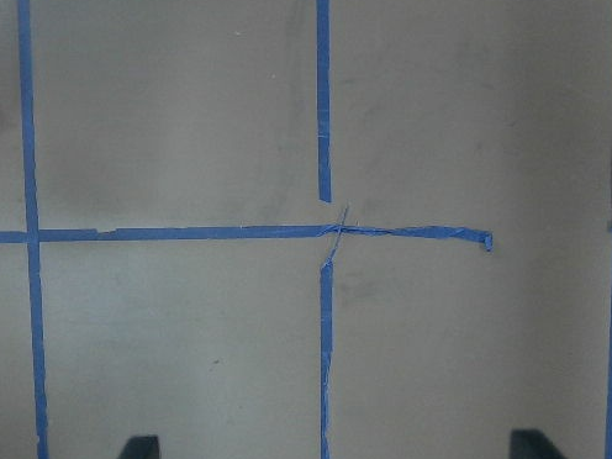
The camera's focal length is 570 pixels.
<question>The surface at <322, 75> — depth in meters?</question>
<answer>0.464 meters</answer>
<question>From the camera, how far is the surface at <186, 395> in meters?</question>
<answer>0.479 meters</answer>
<question>I need the actual distance from the surface at <322, 75> to the surface at <462, 331>, not the on-screen one. Use meters.</question>
<answer>0.238 meters</answer>
<question>Report the point-to-point distance between the surface at <454, 230> and the surface at <446, 107>. Use meters.</question>
<answer>0.099 meters</answer>
